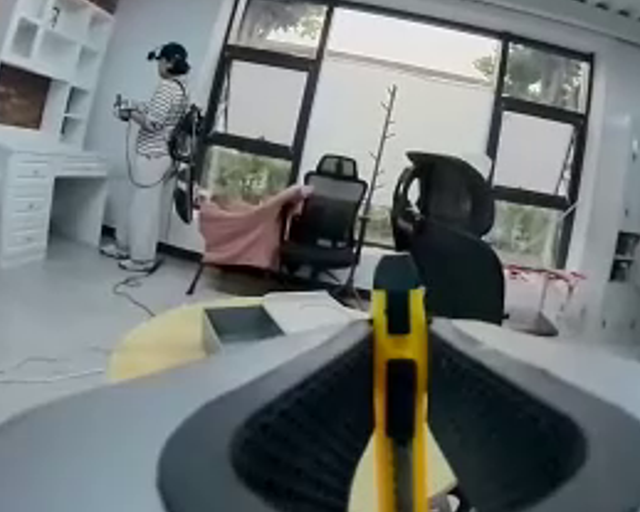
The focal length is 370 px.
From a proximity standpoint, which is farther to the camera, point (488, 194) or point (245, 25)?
point (245, 25)

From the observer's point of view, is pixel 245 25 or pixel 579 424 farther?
pixel 245 25

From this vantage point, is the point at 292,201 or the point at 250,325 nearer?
the point at 250,325

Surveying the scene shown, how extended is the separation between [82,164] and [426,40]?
10.470 feet

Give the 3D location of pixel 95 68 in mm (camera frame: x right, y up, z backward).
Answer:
(-2101, 1530, -2898)

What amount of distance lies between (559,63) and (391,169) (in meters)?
2.060

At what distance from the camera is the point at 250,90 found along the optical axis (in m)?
3.347

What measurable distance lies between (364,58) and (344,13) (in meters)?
0.509

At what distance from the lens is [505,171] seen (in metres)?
3.163

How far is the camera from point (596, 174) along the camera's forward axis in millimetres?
2818

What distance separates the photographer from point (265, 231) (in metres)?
2.592

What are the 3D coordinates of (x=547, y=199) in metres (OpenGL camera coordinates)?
(2.171, 0.450, -3.158)

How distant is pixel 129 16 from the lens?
307.9 centimetres

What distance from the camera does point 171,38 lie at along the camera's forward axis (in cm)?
308.3

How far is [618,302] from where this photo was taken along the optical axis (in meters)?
2.594

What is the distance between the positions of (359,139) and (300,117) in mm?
593

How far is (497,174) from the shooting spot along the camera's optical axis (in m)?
3.175
